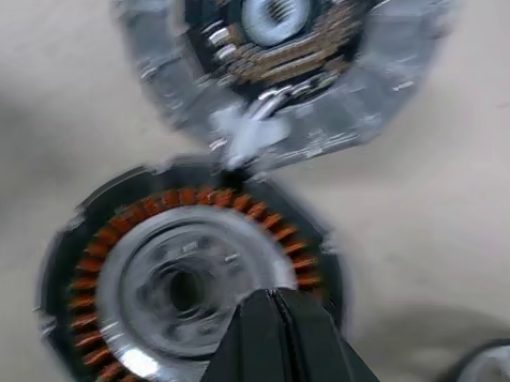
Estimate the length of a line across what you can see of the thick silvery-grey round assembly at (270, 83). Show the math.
Physical span ≈ 8.3 cm
Opposite edges: (147, 83), (420, 83)
Span in the image = 420 − 147 = 273 px
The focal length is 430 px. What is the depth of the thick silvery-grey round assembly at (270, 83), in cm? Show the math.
Depth = focal length × physical span / span in the image = 430 × 8.3 / 273 = 13.1 cm
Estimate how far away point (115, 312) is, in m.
0.128
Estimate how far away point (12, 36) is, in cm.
21.4
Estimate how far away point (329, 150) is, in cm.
13.6
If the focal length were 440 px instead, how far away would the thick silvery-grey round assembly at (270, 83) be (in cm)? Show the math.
Depth = focal length × physical span / span in the image = 440 × 8.3 / 273 = 13.4 cm
